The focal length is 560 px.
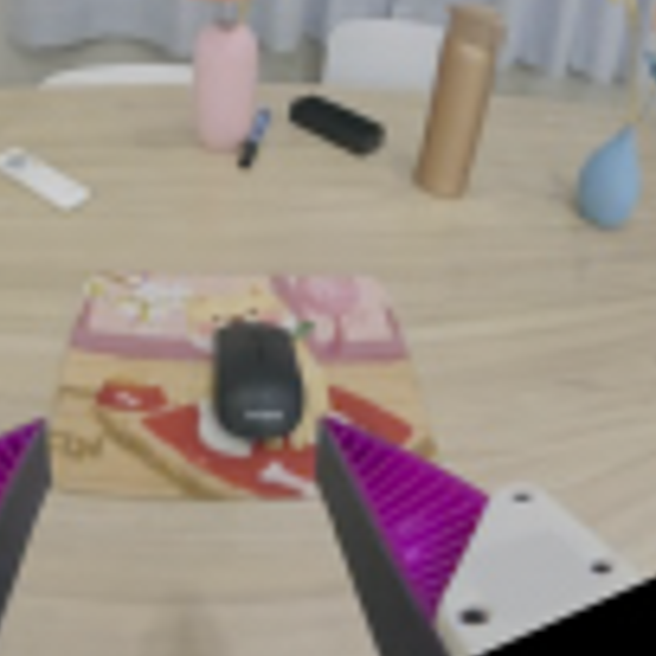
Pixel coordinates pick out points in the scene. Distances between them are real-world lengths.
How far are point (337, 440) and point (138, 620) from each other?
19.9 cm

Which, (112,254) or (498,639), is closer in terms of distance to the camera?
(498,639)

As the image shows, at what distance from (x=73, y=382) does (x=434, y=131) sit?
444mm

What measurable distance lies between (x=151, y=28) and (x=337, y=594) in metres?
1.106

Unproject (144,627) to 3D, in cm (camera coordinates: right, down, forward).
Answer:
(-8.6, 16.9, 26.5)

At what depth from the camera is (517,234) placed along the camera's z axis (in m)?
0.602

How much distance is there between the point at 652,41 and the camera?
4.160 feet

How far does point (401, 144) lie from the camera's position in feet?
2.328

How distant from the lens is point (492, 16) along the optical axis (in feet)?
1.607

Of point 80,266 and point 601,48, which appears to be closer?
point 80,266

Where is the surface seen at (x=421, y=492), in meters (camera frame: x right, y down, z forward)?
(0.024, 0.039, 0.129)

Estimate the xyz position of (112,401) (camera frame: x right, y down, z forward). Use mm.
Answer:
(-141, 54, 360)

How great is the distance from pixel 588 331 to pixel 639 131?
711 mm

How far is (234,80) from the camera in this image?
1.816 ft

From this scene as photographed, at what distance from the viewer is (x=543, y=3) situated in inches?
46.64

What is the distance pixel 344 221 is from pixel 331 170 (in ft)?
0.334

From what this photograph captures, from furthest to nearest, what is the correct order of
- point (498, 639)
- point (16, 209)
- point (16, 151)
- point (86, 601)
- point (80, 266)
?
point (16, 151), point (16, 209), point (80, 266), point (86, 601), point (498, 639)

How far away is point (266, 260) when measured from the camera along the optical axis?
19.62 inches

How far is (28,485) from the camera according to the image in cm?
12.4

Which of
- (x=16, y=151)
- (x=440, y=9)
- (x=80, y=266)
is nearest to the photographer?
(x=80, y=266)

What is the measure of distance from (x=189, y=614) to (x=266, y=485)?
9.7 cm

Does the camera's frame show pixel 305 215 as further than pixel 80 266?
Yes

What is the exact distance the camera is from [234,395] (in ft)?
1.138
